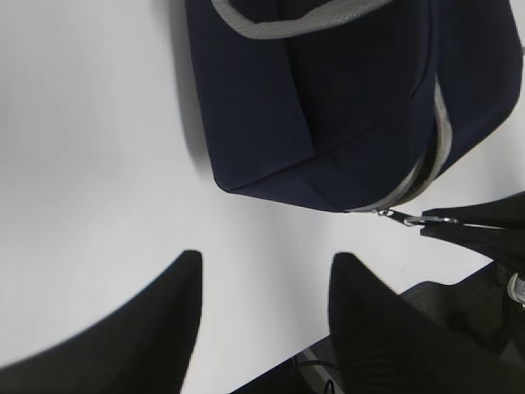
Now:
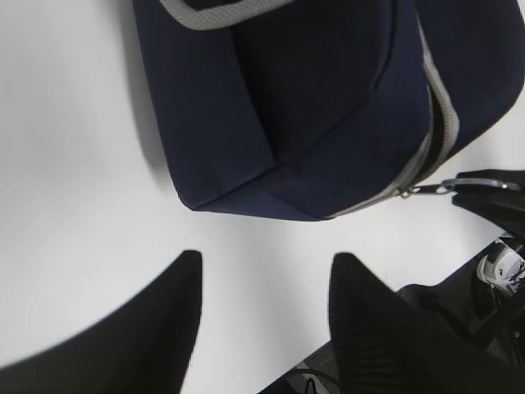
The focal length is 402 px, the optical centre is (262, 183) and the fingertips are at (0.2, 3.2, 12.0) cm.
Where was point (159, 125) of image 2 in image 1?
[201, 117]
